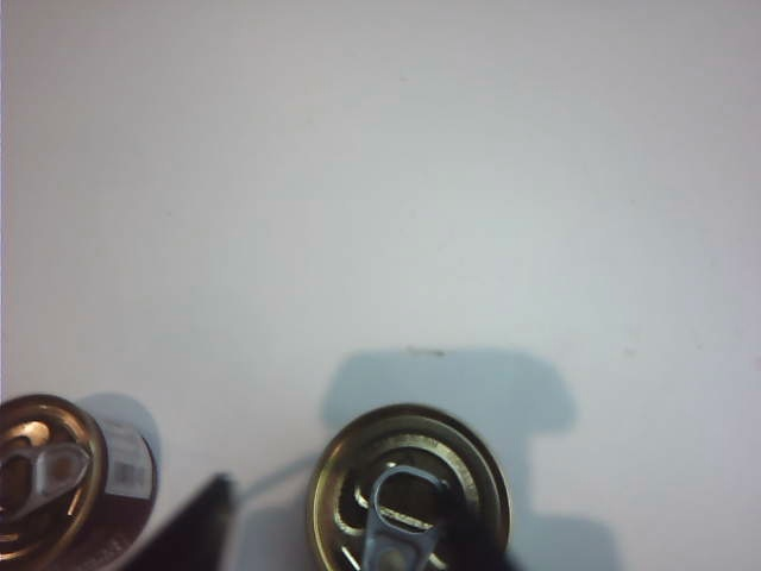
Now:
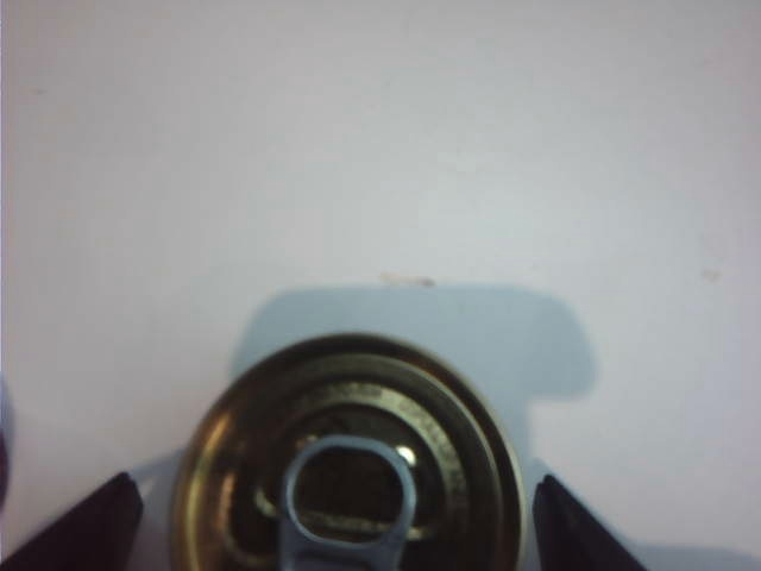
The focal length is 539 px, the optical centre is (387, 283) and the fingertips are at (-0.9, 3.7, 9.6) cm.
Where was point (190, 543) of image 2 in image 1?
[316, 514]
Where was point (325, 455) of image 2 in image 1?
[398, 476]
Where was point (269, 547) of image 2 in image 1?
[360, 524]
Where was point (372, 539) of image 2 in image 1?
[420, 531]
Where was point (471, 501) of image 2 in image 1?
[482, 514]
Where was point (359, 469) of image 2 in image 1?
[417, 488]
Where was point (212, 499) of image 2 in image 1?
[330, 489]
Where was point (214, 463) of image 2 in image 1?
[333, 467]
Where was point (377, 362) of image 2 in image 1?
[436, 425]
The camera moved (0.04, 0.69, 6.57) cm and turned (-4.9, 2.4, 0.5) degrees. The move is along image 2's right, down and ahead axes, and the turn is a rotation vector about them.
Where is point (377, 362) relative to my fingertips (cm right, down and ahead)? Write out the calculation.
Same point in image 1: (436, 425)
Lens distortion: too large to triangulate
Depth by eye ~ 9.0 cm
Right of the camera = (x - centre x) * depth / focal length = (377 - 387) * 9.0 / 539 = -0.2 cm
Down from the camera = (y - centre y) * depth / focal length = (362 - 283) * 9.0 / 539 = 1.3 cm
Offset = (right, down, depth) - fingertips = (-0.2, 1.3, 9.0) - (-0.9, 3.7, 9.6) = (0.7, -2.4, -0.6) cm
Would closing now pinch that exact spot? no
